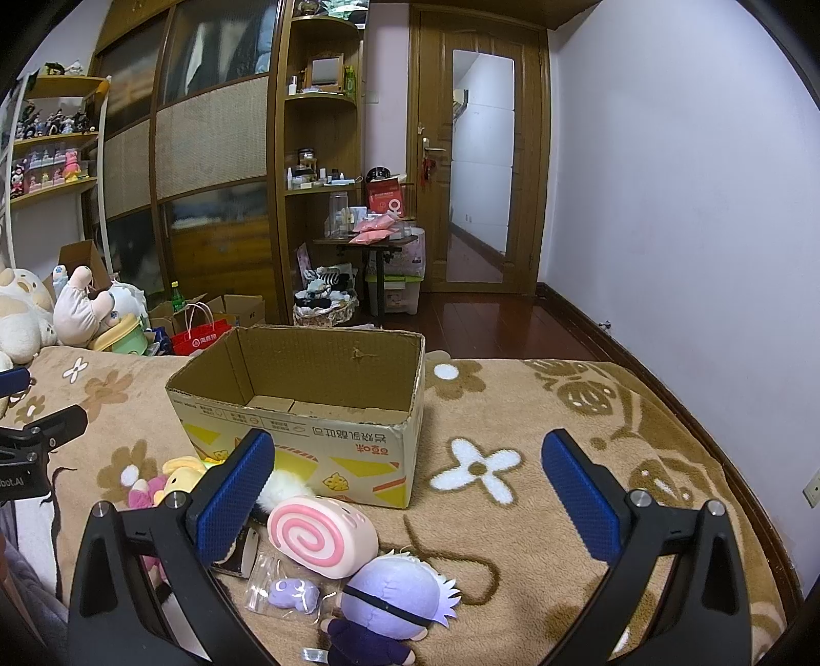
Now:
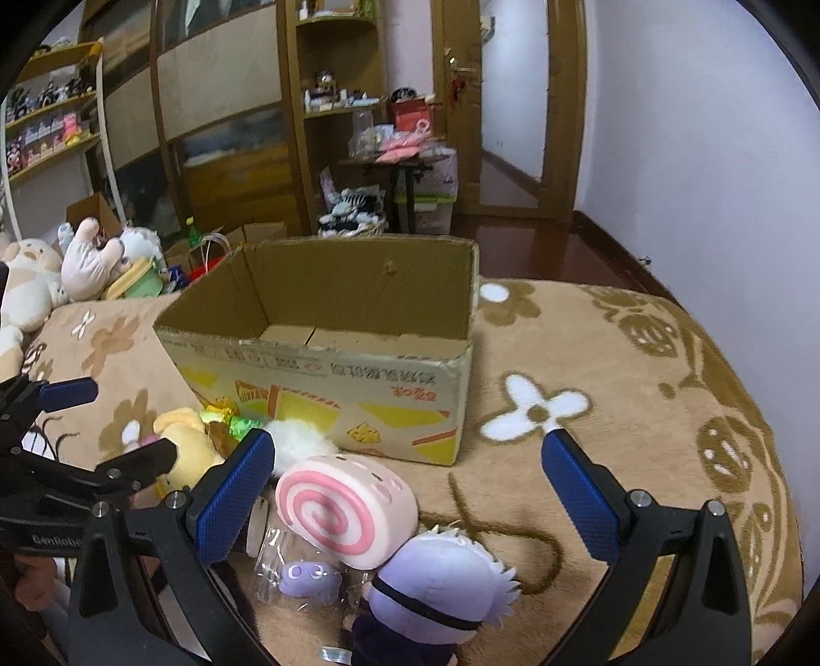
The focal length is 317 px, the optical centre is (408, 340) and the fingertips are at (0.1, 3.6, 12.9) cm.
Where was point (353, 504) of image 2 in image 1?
[328, 527]
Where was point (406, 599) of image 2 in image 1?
[369, 597]
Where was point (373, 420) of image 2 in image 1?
[342, 471]
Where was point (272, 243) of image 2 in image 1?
[261, 327]
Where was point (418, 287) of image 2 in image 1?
[379, 370]
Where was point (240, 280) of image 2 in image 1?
[233, 356]
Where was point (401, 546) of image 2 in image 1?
[365, 564]
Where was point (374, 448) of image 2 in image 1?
[344, 494]
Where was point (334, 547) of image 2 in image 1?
[313, 561]
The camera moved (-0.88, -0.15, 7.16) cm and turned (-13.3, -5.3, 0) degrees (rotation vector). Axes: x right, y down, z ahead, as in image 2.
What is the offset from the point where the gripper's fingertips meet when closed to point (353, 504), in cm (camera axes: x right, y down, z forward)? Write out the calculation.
Match in image 1: (328, 527)
Lens distortion: too large to triangulate
Depth ~ 14.6 cm
Right of the camera ~ -2.9 cm
Down from the camera ~ 8.5 cm
Offset = (right, down, depth) - fingertips = (-2.9, 8.5, 14.6) - (0.1, 3.6, 12.9) = (-3.0, 4.9, 1.7) cm
Is that point where the fingertips would close? no
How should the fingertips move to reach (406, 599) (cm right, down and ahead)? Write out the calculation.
Match in image 1: (369, 597)
Lens distortion: too large to triangulate
Depth ~ 11.7 cm
Right of the camera ~ -0.1 cm
Down from the camera ~ 12.7 cm
Offset = (right, down, depth) - fingertips = (-0.1, 12.7, 11.7) - (0.1, 3.6, 12.9) = (-0.2, 9.1, -1.2) cm
Is that point where the fingertips would close? no
